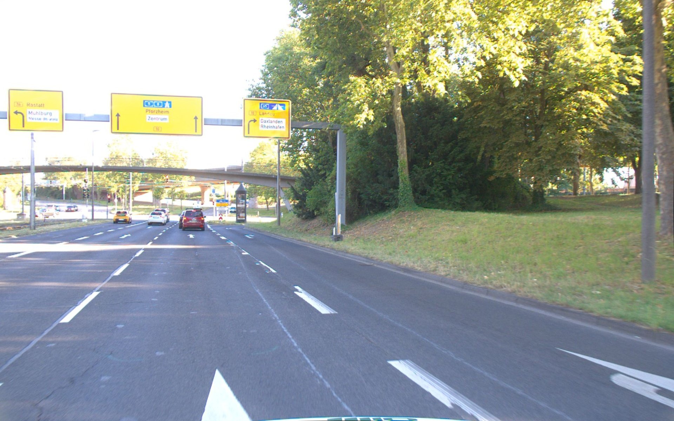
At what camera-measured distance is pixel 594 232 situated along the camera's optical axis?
15619 mm

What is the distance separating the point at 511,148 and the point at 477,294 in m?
18.7

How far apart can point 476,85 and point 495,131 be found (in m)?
6.35

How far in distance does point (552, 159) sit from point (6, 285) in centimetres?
2247

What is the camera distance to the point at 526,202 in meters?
35.3

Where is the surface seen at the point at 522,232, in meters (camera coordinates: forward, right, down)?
(17.79, 5.64, 0.75)

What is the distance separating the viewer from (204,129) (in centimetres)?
3164

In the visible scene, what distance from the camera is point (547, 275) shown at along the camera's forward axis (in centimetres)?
1187

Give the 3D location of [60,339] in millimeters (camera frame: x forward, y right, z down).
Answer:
(6904, -3433, 1532)

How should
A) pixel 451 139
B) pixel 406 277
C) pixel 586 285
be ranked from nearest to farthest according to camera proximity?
pixel 586 285
pixel 406 277
pixel 451 139

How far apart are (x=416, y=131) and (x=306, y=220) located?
16202 mm

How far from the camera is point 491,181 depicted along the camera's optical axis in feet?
117

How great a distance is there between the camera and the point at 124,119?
2823 cm

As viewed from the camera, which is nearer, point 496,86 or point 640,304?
point 640,304

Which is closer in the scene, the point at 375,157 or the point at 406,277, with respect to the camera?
the point at 406,277

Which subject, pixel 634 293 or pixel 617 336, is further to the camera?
pixel 634 293

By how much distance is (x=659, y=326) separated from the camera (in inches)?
280

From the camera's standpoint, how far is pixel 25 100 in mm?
27282

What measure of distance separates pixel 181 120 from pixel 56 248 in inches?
348

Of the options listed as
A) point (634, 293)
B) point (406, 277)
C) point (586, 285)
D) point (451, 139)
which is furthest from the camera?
point (451, 139)

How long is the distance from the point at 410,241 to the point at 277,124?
38.7 ft

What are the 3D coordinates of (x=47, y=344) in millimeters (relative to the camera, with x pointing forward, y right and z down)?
(6661, -3464, 1538)

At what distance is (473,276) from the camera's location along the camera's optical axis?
477 inches
